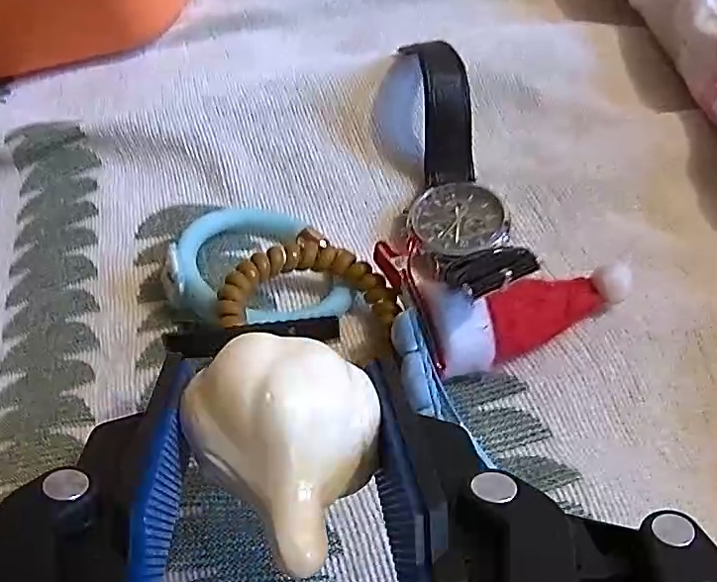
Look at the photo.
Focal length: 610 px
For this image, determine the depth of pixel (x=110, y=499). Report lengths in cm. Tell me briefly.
Along the camera's viewing axis, pixel (x=110, y=499) is 7.7 centimetres out.
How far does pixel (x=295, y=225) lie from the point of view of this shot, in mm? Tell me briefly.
From the viewpoint of this photo, pixel (x=295, y=225) is 218 millimetres away.
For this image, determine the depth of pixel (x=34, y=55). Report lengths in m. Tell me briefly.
The camera sees pixel (x=34, y=55) at a depth of 0.305 metres.
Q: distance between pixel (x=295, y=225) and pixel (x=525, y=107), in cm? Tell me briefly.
A string stretched from pixel (x=295, y=225) to pixel (x=525, y=107) would measure 11.3 centimetres.
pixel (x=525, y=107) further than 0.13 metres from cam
Yes
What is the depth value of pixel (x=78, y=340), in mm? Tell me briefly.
The range from the camera to pixel (x=78, y=340) is 193 millimetres.
